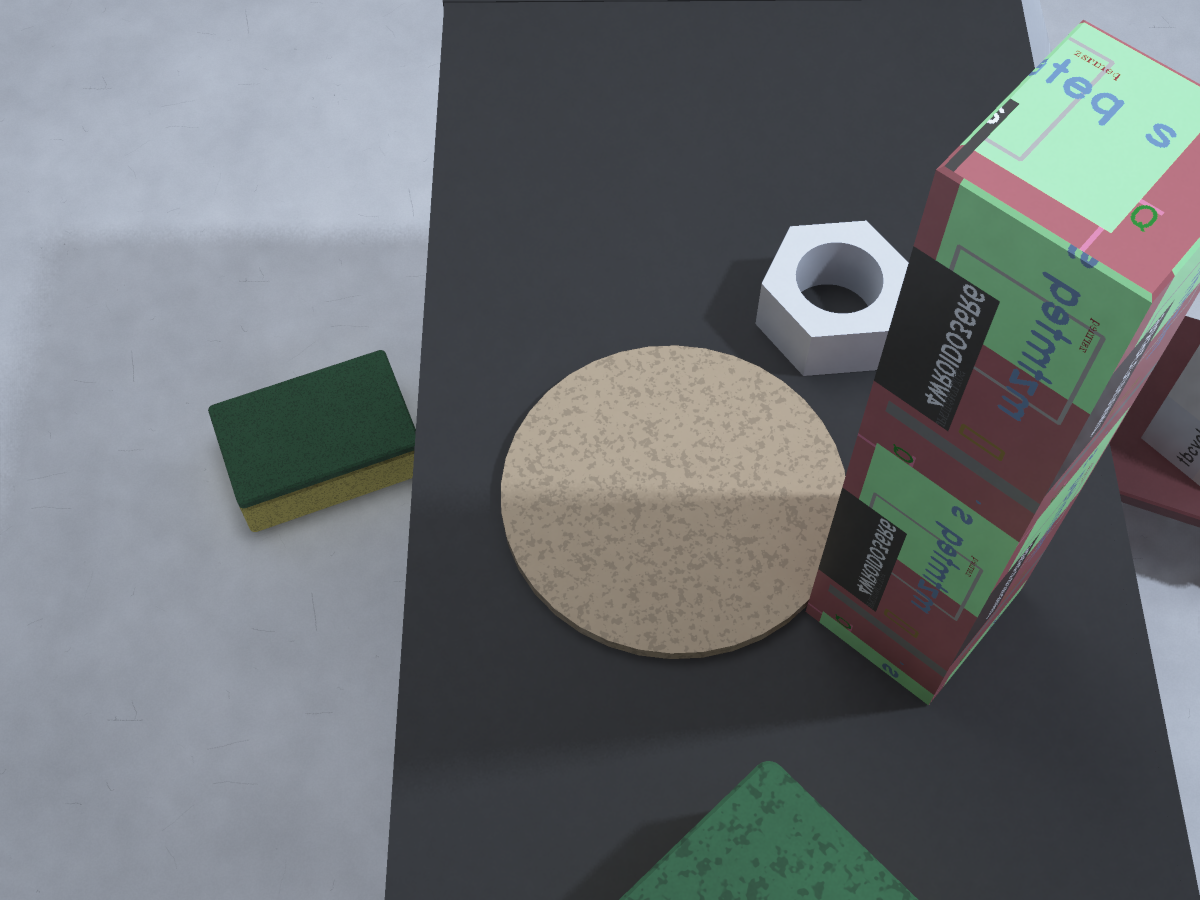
Find the real distance, not the image one, between the coaster at x=671, y=501 and the sponge at x=315, y=440. [cm] Return JSON. -> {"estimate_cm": 33.0}
Find the real distance, not the image one, between the nut at x=838, y=265 and the box at x=1014, y=350. [cm] Return JSON. -> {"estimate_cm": 18.4}
Find the real distance, not the image one, between the point at x=326, y=462 and the point at x=892, y=370. [cm] Return JSON. -> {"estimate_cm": 44.5}
Find the real distance, not the image one, between the point at x=488, y=210 and the point at x=370, y=442. [cm] Return JSON. -> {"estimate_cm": 25.8}
Find the real distance, not the image one, between the point at x=1189, y=522 and the point at x=1191, y=310. [cm] Return JSON. -> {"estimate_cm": 17.2}
Say whether the sponge at x=315, y=440 sits closer to the lens than the box at x=1014, y=350 does. Return JSON. -> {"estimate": false}
Which is closer to where the photo was taken from, the coaster at x=671, y=501 or the point at x=1012, y=493? Return JSON. -> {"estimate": "point at x=1012, y=493"}
By what amount is the point at x=488, y=210 deeper than the point at x=892, y=370? [cm] Return JSON. -> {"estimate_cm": 17.3}
